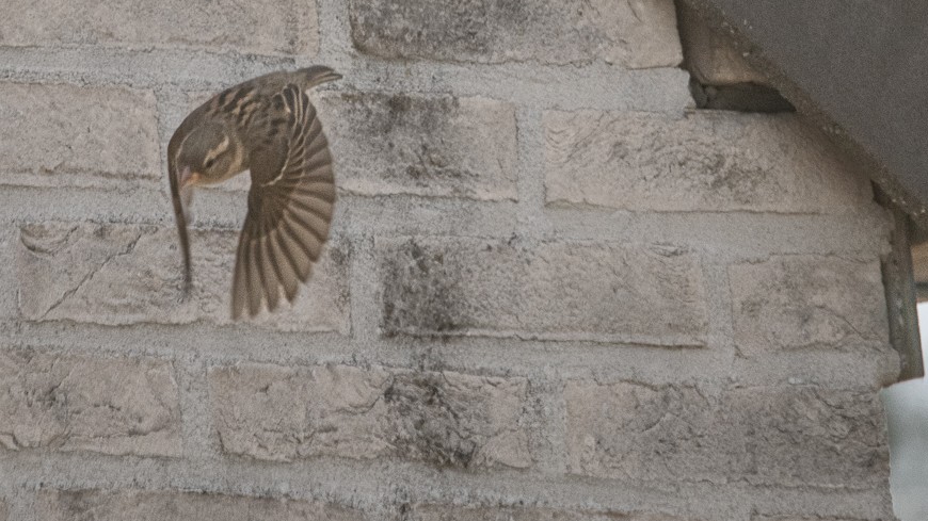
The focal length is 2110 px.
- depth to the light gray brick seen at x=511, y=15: 1.33m
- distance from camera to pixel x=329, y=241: 1.32m
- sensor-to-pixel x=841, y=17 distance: 1.31m
